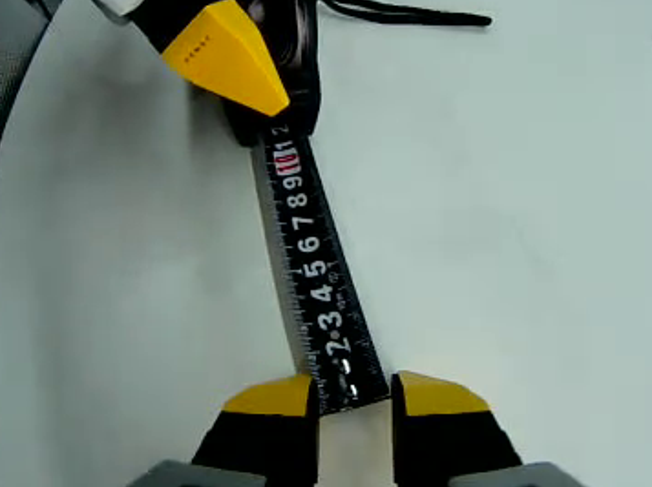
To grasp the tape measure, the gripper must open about 2.5cm.
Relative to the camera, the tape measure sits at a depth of 12.7cm.
